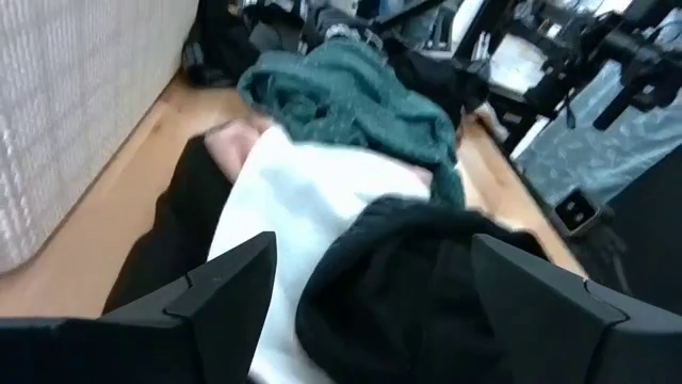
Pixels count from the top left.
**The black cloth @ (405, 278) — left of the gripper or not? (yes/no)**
No.

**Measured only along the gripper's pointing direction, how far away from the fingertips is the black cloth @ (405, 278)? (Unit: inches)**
2.3 in.

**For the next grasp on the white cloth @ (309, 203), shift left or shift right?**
Left.

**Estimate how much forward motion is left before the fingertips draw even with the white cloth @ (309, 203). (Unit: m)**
0.087 m.

